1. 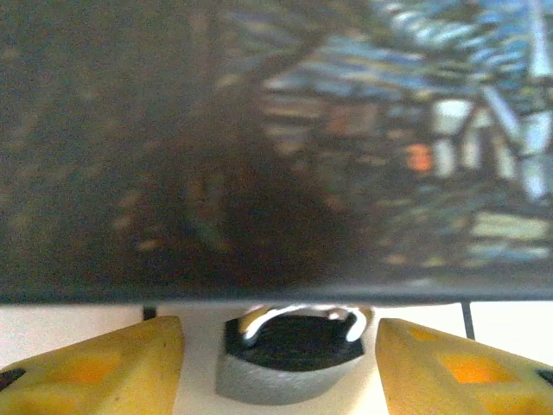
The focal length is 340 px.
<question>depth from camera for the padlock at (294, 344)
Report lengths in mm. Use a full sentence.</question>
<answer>Seen from the camera, the padlock at (294, 344) lies at a depth of 74 mm.</answer>
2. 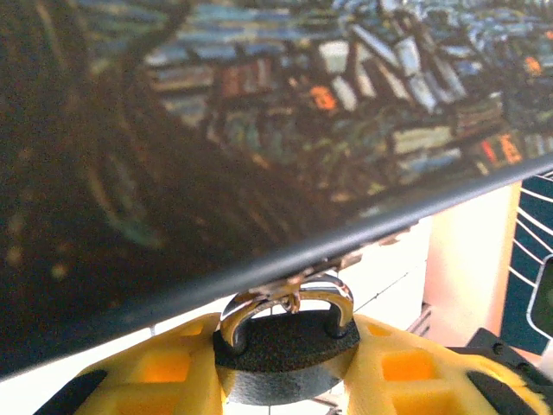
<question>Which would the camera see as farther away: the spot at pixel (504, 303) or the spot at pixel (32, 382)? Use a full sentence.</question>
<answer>Between the spot at pixel (504, 303) and the spot at pixel (32, 382), the one lying at greater depth is the spot at pixel (504, 303).</answer>
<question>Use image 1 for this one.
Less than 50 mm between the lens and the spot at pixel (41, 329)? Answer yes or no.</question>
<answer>no</answer>
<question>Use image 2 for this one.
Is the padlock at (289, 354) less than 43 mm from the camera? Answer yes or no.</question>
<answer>no</answer>
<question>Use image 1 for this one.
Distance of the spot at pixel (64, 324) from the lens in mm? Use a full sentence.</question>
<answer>The distance from the camera to the spot at pixel (64, 324) is 90 mm.</answer>
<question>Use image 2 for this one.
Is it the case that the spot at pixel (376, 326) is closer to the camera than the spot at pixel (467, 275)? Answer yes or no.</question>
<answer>yes</answer>
